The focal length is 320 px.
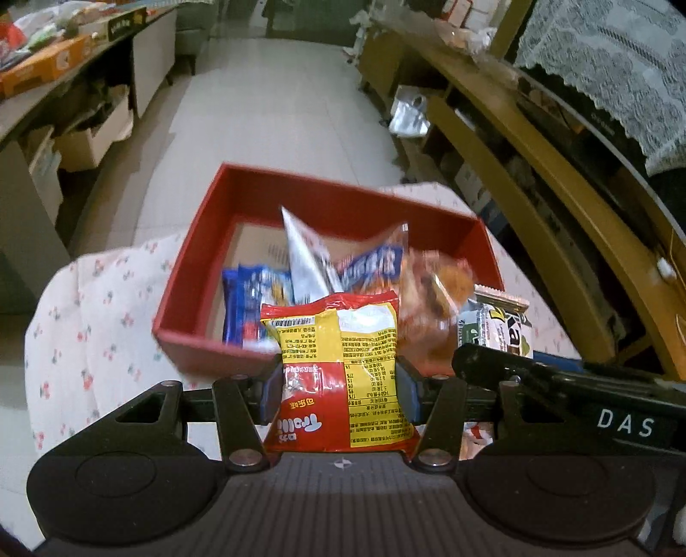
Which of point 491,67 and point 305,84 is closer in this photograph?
point 491,67

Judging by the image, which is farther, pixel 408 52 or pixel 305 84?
pixel 305 84

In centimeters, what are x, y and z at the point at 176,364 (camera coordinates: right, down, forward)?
(-12.8, 5.8, 22.3)

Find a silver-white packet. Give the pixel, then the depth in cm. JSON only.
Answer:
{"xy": [304, 262], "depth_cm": 25.9}

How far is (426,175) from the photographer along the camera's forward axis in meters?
0.77

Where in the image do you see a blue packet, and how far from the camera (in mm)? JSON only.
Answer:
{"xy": [252, 304], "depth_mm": 245}

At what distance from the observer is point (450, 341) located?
0.738 feet

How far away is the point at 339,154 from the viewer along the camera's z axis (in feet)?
3.13

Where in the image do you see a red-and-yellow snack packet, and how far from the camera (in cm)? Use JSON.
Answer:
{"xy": [339, 372], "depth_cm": 14.3}

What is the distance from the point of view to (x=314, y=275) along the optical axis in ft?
0.83

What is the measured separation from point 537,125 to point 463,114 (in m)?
0.18

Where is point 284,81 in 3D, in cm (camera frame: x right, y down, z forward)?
(-26.1, -95.4, 122.9)

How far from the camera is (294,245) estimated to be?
0.874ft

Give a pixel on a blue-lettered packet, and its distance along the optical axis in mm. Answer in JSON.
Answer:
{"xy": [377, 262], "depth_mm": 271}

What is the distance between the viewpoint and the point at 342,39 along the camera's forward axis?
1865mm

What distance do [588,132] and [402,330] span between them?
2.578 feet

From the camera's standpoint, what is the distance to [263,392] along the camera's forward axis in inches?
4.12

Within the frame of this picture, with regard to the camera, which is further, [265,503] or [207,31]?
[207,31]

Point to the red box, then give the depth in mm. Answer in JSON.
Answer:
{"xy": [181, 295], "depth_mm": 217}

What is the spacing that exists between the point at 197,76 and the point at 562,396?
1.64 m

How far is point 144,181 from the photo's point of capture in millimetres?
700

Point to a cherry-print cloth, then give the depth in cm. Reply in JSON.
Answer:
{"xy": [98, 308], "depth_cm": 23.2}

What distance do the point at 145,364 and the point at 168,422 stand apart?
202 millimetres
